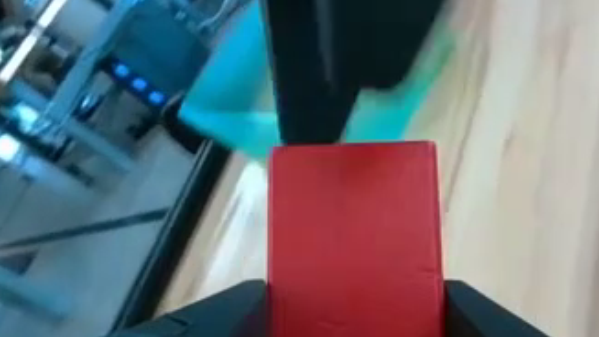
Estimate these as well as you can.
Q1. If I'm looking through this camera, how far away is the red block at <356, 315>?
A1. 10 cm

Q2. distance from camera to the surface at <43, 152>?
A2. 353 cm

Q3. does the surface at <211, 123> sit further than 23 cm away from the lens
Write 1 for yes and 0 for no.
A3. 1

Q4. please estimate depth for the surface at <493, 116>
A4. 31 cm

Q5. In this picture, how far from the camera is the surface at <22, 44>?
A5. 311 cm

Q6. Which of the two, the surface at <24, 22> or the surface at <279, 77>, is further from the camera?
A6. the surface at <24, 22>

